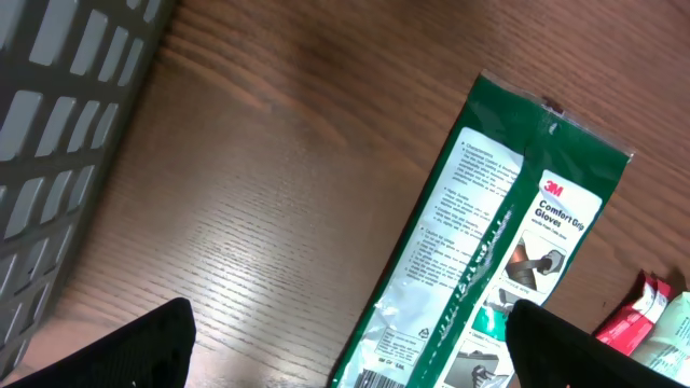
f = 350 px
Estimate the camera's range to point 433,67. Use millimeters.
253 millimeters

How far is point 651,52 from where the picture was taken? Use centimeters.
27.0 centimeters

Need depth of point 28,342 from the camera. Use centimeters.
22.7 centimeters

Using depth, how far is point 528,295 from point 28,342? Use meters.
0.352 meters

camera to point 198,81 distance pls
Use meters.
0.237 meters

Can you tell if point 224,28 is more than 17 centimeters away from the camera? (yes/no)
Yes

